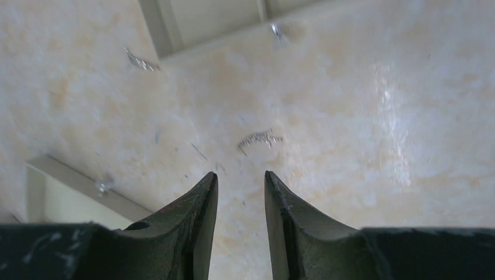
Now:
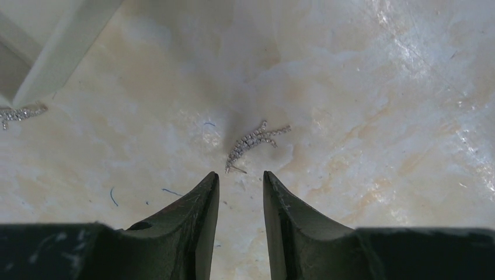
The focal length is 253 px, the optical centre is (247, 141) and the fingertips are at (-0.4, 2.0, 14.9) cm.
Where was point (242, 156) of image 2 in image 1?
[249, 144]
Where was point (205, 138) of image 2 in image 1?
[235, 125]
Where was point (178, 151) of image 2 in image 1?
[216, 125]
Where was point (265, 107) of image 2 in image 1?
[273, 122]
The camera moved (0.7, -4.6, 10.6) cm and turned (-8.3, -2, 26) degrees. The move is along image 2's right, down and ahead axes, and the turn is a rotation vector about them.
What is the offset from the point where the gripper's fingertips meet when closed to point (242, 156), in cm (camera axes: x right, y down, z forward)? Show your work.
Match in image 1: (249, 144)
Lens distortion: small
Without the rotation = (249, 144) rotated by (8.3, 2, -26) degrees = (250, 105)
Parallax in y = 105 - 156 = -51 px
Pixels from centre = 105 - 141 = -36 px
Depth = (focal length × move down - pixels from centre × move ahead) / parallax = (253 × (-4.6) - (-36) × 10.6) / (-51) = (-1163.8 - (-381.6)) / (-51) = -782.2 / (-51) = 15.3 cm
Right of the camera = (x - centre x) × depth / focal length = (242 - 247) × 15.3 / 253 = -0.3 cm
Down from the camera = (y - centre y) × depth / focal length = (156 - 141) × 15.3 / 253 = 0.9 cm
From the fingertips = (right, down, depth) - fingertips = (-0.3, 0.9, 15.3) - (-0.4, 2.0, 14.9) = (0.1, -1.1, 0.4) cm
Between the fingers? maybe
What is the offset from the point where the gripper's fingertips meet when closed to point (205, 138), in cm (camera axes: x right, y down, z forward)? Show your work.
Match in image 1: (235, 125)
Lens distortion: small
Without the rotation = (235, 125) rotated by (8.3, 2, -26) degrees = (229, 94)
Parallax in y = 94 - 138 = -44 px
Pixels from centre = 94 - 141 = -47 px
Depth = (focal length × move down - pixels from centre × move ahead) / parallax = (253 × (-4.6) - (-47) × 10.6) / (-44) = (-1163.8 - (-498.2)) / (-44) = -665.6 / (-44) = 15.1 cm
Right of the camera = (x - centre x) × depth / focal length = (205 - 247) × 15.1 / 253 = -2.5 cm
Down from the camera = (y - centre y) × depth / focal length = (138 - 141) × 15.1 / 253 = -0.2 cm
From the fingertips = (right, down, depth) - fingertips = (-2.5, -0.2, 15.1) - (-0.4, 2.0, 14.9) = (-2.1, -2.2, 0.2) cm
Between the fingers? no
